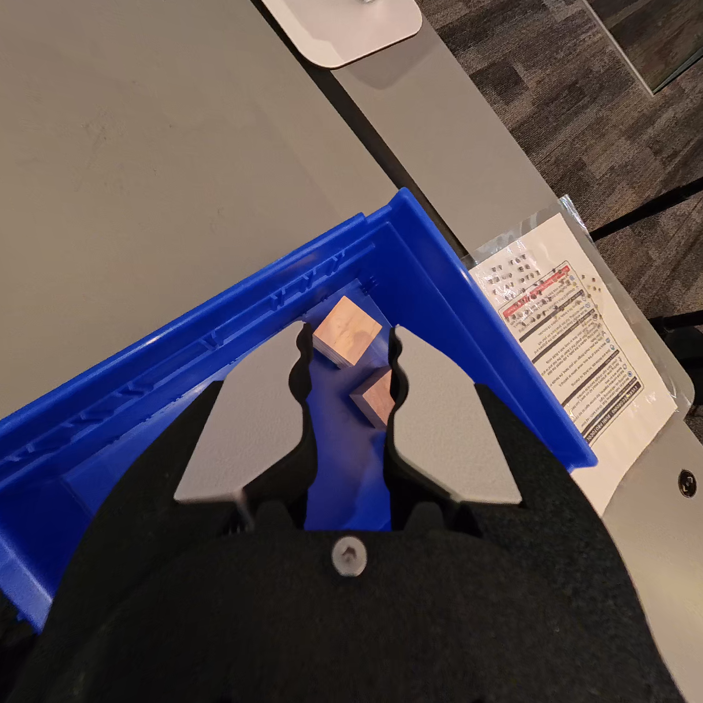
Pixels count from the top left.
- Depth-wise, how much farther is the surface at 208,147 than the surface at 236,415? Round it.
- Roughly 7 inches
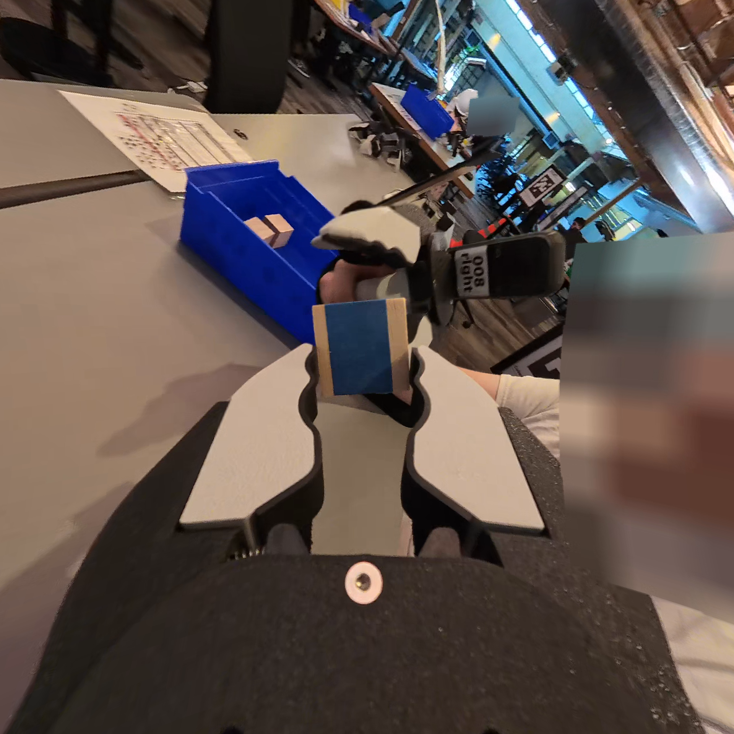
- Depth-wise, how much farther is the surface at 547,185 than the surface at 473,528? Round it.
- Roughly 93 inches
